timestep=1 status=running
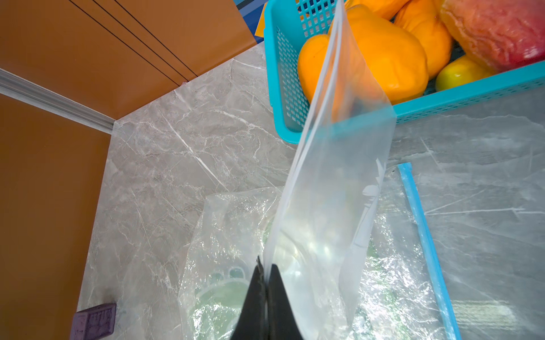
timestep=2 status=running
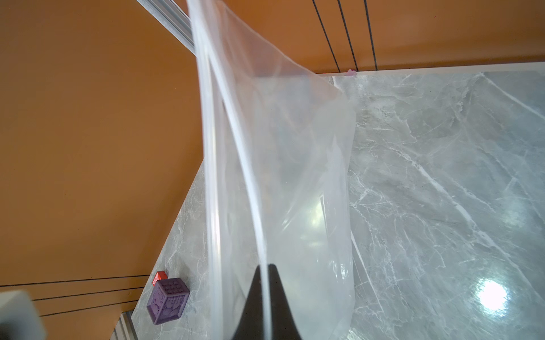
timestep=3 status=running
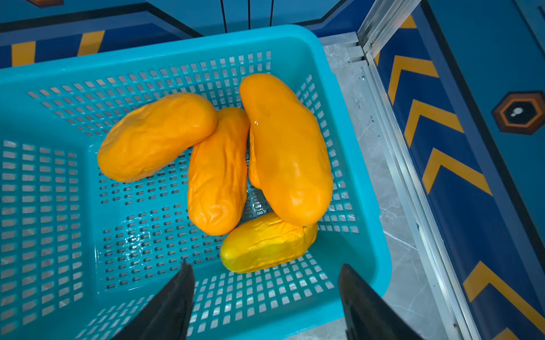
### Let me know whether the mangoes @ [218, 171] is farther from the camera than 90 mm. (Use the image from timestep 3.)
Yes

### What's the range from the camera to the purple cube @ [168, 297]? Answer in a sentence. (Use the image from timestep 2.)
That's 387 mm.

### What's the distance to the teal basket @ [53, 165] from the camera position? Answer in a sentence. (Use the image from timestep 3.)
Its depth is about 220 mm.

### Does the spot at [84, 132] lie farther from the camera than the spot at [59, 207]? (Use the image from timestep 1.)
Yes

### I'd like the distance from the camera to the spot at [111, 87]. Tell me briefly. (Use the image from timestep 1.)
570 mm from the camera.

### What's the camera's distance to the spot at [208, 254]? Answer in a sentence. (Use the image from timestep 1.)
That's 360 mm.

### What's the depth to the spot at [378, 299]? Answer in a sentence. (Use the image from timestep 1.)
Its depth is about 241 mm.

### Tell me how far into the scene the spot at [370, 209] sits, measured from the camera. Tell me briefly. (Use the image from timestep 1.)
263 mm, roughly.

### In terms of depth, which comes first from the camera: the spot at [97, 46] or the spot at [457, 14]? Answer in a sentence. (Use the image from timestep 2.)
The spot at [457, 14] sits closer.

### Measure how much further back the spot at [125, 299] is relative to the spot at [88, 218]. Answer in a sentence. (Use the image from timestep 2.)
That's about 102 mm.

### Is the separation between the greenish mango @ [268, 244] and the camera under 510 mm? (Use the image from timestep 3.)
Yes

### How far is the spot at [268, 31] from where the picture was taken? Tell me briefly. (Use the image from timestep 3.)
202 mm, roughly.

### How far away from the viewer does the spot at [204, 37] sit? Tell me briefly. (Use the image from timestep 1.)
Looks like 464 mm.

